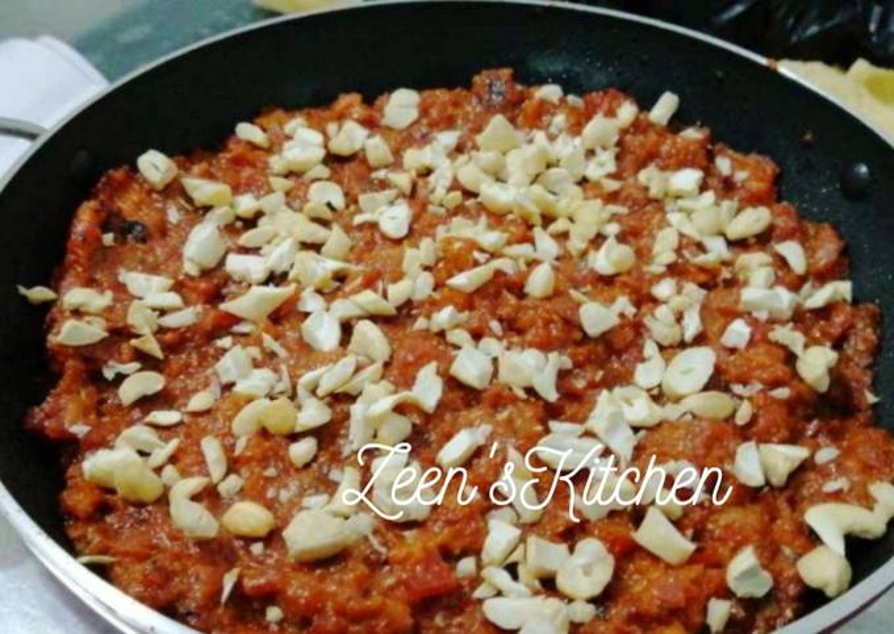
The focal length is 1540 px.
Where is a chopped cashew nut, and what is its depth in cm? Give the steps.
Position in the image: (824, 571)
Edges: (802, 557), (848, 585)
Size in the image = √((848 - 802)² + (585 - 557)²) = 54 px
Real size ≈ 1.3 cm
Distance from the camera = focal length × real size / size in the image = 1540 × 1.3 / 54 = 37.1 cm
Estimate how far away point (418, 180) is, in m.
0.467
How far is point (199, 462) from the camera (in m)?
0.388
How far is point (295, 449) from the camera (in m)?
0.390
